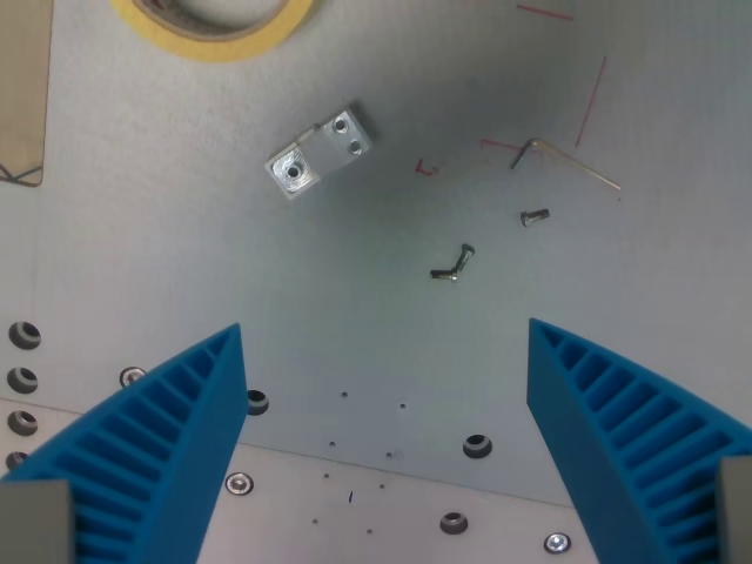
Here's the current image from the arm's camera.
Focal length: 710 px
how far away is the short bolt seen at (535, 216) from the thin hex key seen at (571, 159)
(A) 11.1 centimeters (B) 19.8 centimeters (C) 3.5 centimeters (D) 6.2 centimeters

(C)

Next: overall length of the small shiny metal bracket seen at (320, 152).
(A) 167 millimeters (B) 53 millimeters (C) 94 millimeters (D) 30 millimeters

(B)

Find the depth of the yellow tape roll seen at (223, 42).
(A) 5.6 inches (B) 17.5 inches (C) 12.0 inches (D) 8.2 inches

(C)

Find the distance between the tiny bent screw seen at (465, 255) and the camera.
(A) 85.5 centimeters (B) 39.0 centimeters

(B)

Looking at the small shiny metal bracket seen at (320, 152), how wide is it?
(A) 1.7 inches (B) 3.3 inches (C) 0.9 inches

(C)

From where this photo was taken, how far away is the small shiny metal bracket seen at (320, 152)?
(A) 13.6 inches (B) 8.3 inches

(A)

